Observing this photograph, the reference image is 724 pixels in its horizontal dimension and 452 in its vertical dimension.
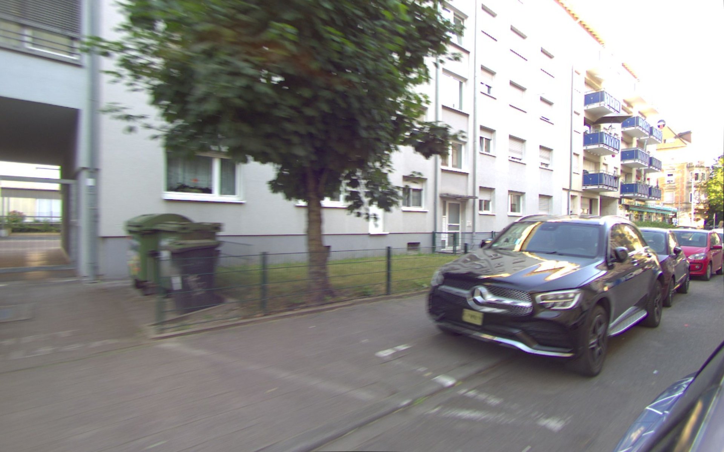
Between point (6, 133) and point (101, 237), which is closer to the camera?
point (101, 237)

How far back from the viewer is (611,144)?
86.5 feet

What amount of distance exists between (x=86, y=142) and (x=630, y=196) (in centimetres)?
3972

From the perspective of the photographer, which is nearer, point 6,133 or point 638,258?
point 638,258

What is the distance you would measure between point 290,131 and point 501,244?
3.39 metres

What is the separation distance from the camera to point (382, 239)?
1363cm

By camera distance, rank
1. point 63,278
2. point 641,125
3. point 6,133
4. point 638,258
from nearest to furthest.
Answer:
point 638,258 → point 63,278 → point 6,133 → point 641,125

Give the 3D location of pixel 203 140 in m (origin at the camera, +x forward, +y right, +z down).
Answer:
(5.36, -2.20, -1.12)

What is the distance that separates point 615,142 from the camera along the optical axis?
27.0 meters

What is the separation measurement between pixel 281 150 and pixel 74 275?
286 inches

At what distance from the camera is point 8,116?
871cm

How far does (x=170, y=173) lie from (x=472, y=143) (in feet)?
42.3

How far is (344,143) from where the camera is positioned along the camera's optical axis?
563 centimetres

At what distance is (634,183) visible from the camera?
3161cm

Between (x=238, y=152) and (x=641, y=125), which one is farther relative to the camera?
(x=641, y=125)

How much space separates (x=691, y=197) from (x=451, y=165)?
250 ft

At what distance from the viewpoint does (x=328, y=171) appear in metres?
6.30

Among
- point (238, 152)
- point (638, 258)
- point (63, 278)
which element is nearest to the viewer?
point (238, 152)

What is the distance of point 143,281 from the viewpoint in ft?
22.0

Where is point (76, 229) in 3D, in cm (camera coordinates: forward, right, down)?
(866, -650, 18)

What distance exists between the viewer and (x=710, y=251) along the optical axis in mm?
10943

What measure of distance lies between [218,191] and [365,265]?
14.3 feet

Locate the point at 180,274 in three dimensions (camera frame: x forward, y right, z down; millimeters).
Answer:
(5175, -2439, 704)
